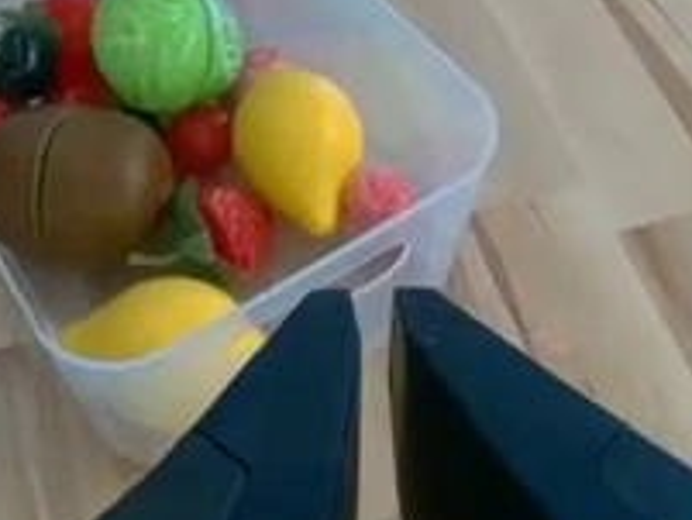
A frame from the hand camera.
Operator: Give the depth of the point at (x=87, y=435) relative to the camera. No need to be exact.
Robot: Roughly 350 mm.
Operator: the depth at the point at (x=242, y=242)? No need to be exact.
Robot: Roughly 339 mm.
Operator: What distance separates the point at (x=108, y=387) from the camera? No need to be exact.
Robot: Roughly 279 mm.
Operator: The point at (x=662, y=242) is it farther from camera than the point at (x=411, y=256)?
Robot: Yes.
Operator: Give the depth of the point at (x=662, y=497) relative to the camera. No need to be exact.
Robot: Roughly 70 mm.
Operator: How long would a straight line from the point at (x=242, y=242) to the point at (x=87, y=435) be? No need to be exact.
Robot: Roughly 78 mm.
